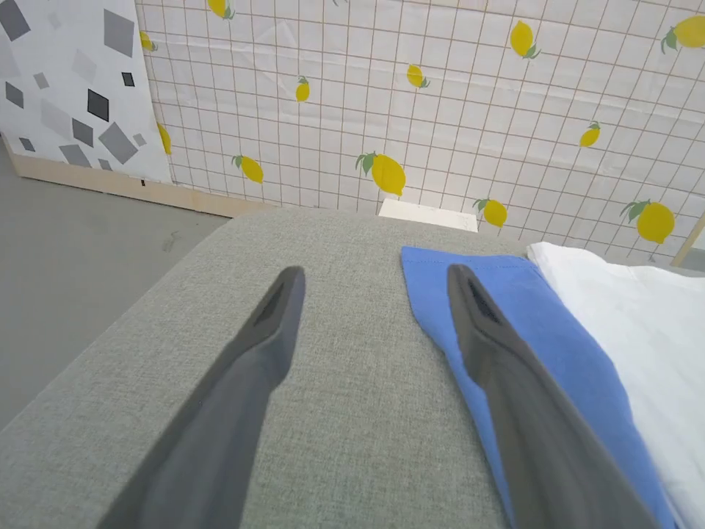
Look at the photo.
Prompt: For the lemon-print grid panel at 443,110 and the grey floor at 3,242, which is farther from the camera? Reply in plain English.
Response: The grey floor is further away.

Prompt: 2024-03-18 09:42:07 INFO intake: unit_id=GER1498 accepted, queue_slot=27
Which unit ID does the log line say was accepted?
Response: The accepted unit ID was GER1498.

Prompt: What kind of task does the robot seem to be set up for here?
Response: Handling or folding cloth

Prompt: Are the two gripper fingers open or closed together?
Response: The gripper fingers are open, with a gap between them.

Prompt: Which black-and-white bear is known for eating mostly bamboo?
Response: The giant panda

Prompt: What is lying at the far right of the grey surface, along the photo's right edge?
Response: A white cloth

